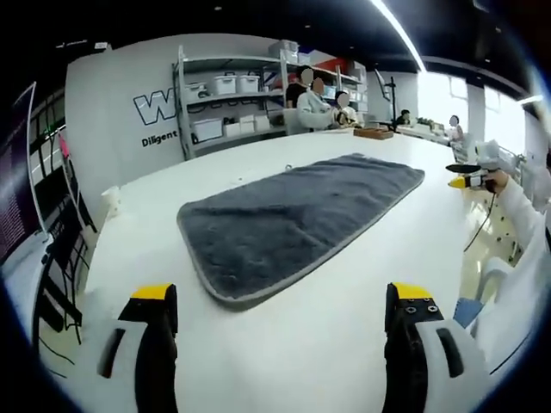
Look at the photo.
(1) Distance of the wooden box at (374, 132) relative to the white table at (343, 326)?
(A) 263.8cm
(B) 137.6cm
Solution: B
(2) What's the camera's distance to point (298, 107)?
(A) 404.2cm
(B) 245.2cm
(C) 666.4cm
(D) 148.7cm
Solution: D
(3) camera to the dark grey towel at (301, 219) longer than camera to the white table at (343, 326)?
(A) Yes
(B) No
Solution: A
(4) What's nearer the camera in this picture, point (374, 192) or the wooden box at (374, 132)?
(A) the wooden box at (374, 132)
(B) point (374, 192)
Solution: B
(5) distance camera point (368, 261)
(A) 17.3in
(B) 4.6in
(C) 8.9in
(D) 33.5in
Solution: C
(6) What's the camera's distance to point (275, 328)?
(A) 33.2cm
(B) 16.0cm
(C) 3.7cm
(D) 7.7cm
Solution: B
